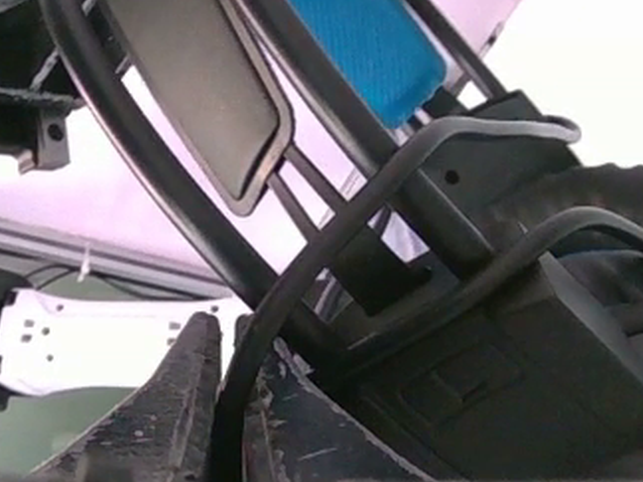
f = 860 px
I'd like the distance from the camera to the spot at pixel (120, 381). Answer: It's about 54.5 centimetres away.
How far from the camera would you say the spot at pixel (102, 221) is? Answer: Somewhere near 83.4 centimetres.
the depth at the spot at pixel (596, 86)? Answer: Somewhere near 55.5 centimetres.
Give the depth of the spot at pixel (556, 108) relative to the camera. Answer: Somewhere near 58.6 centimetres.
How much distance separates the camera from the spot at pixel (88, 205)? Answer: It's 81.7 centimetres away.
